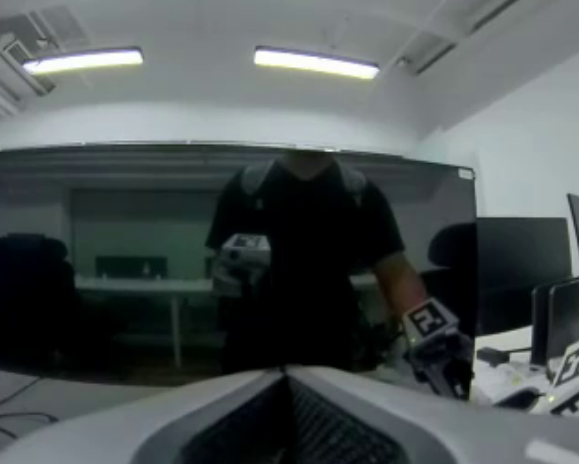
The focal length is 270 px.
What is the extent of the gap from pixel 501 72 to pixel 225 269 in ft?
10.782

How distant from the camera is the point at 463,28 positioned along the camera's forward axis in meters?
2.401

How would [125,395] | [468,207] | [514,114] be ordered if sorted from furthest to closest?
1. [514,114]
2. [468,207]
3. [125,395]

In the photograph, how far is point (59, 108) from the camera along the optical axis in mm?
2409

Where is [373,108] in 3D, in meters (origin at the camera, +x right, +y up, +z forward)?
(1.060, 1.544, 3.225)

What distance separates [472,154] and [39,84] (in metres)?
4.821

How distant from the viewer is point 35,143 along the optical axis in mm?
2321

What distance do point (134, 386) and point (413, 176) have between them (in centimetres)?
37.9

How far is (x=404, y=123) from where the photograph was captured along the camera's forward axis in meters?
3.307

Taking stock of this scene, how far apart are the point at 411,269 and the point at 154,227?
27.5 cm

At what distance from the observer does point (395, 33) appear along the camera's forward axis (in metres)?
2.750

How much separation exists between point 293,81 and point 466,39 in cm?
208.7

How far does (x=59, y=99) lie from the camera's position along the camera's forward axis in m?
2.415

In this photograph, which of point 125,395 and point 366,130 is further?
point 366,130

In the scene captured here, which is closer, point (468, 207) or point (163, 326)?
point (163, 326)

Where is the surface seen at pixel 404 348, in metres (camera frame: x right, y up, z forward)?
(0.132, -0.132, 0.289)

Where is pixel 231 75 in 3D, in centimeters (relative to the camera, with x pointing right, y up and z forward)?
(-65.1, 178.8, 285.3)

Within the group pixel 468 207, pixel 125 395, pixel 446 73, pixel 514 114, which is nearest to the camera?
pixel 125 395

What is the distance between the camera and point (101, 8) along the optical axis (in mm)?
2027

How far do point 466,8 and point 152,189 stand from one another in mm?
3678

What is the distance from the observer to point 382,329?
11.25 inches

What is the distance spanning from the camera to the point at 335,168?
0.927 ft
